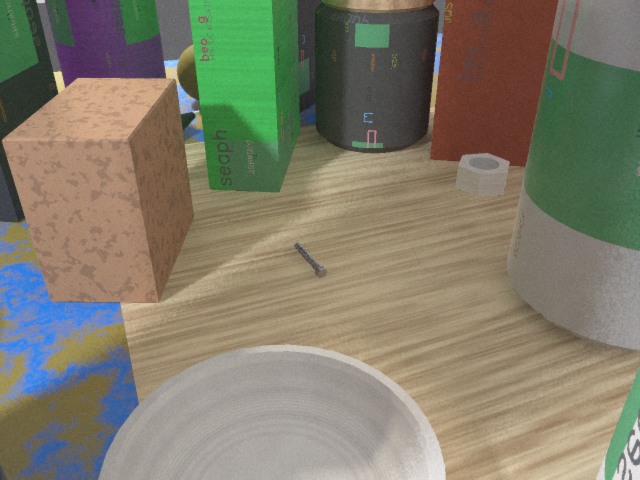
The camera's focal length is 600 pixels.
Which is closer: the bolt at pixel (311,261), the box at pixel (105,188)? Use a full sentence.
In the depth comparison of the bolt at pixel (311,261) and the box at pixel (105,188), the closer one is the box.

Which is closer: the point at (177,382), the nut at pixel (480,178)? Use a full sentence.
In the depth comparison of the point at (177,382) and the nut at pixel (480,178), the closer one is the point at (177,382).

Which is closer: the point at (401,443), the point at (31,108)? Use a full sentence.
In the depth comparison of the point at (401,443) and the point at (31,108), the closer one is the point at (401,443).

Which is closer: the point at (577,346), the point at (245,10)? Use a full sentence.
In the depth comparison of the point at (577,346) and the point at (245,10), the closer one is the point at (577,346).

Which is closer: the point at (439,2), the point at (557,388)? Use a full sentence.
In the depth comparison of the point at (439,2) and the point at (557,388), the closer one is the point at (557,388).

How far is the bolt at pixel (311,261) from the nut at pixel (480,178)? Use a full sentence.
In the real scene, the bolt at pixel (311,261) and the nut at pixel (480,178) are separated by 11.1 centimetres, point to point.

